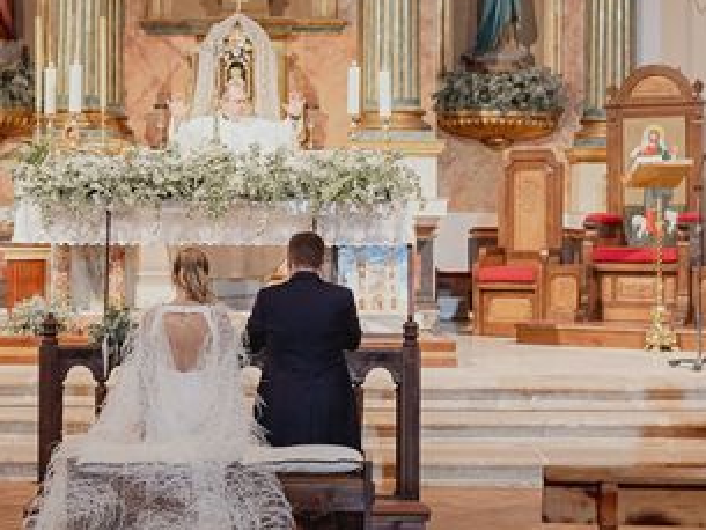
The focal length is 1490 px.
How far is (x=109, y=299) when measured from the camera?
9650 mm

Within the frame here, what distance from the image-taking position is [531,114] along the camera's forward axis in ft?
46.3

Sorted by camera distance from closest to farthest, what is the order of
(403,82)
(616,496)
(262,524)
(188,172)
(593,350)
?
(616,496)
(262,524)
(188,172)
(593,350)
(403,82)

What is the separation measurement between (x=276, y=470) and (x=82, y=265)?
4858 millimetres

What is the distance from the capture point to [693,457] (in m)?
7.85

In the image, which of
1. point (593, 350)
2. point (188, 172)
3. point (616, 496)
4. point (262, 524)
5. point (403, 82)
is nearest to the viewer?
point (616, 496)

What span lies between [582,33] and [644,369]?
5668 millimetres

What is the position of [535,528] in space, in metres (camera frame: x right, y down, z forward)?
(0.77, 1.12, 6.44)

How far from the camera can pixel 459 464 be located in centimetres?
747

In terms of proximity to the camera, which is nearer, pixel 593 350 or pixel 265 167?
pixel 265 167

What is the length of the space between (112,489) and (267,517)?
54 centimetres

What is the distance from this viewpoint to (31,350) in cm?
937

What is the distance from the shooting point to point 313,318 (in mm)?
5549

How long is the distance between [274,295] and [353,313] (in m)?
0.30

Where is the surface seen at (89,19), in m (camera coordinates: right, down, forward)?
(-2.44, -2.26, 13.55)

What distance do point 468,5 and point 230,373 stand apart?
32.9ft

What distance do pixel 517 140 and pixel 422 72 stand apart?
1.12 metres

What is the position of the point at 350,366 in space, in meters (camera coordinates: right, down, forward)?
(-0.01, 0.42, 6.17)

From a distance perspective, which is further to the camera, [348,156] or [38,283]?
[38,283]

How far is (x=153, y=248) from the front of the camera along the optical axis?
10786mm

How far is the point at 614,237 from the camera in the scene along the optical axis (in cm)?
1239

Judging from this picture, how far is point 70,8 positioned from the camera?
1352cm

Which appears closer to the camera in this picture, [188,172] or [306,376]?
[306,376]
